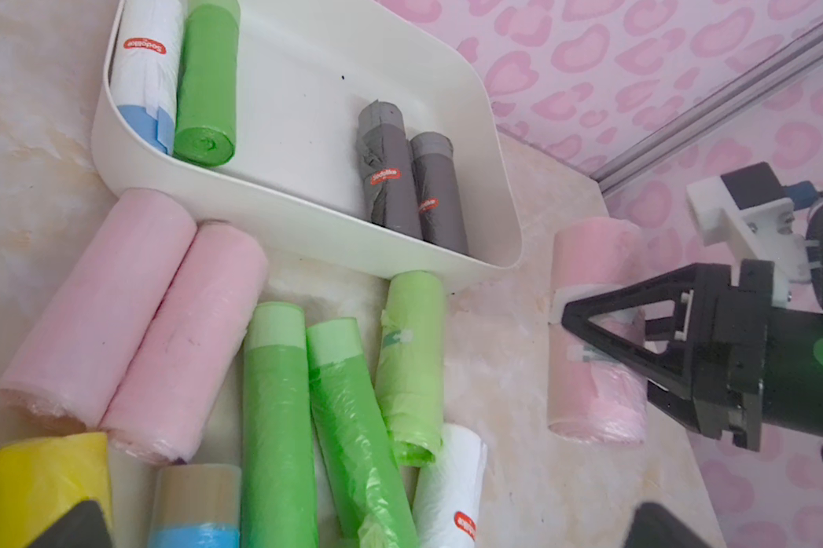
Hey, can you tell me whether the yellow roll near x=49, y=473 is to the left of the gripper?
yep

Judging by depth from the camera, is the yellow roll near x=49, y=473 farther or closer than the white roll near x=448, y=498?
closer

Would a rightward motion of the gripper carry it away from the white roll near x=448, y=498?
nope

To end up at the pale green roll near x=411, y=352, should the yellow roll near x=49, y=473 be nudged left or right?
right

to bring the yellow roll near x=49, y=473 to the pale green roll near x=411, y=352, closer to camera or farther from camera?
farther

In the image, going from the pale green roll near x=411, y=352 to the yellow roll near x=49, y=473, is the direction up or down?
down

